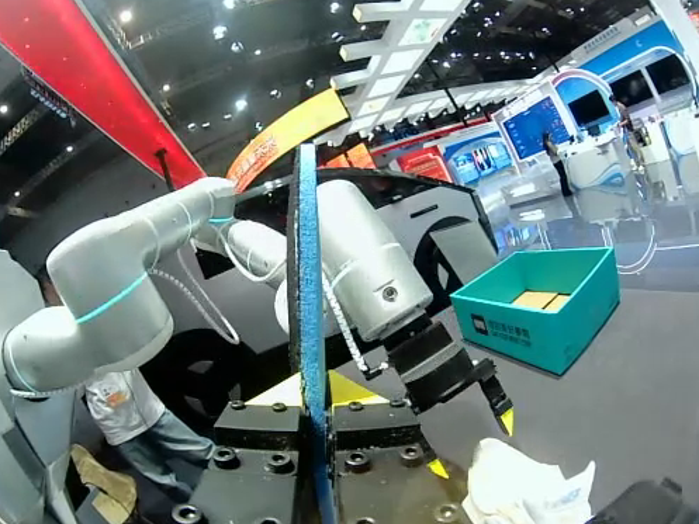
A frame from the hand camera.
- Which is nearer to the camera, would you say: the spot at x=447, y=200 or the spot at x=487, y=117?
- the spot at x=447, y=200
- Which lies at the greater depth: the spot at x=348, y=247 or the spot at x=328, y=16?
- the spot at x=328, y=16
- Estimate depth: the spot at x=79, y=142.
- 12.5ft
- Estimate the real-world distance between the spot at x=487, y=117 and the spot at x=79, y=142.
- 32.9ft
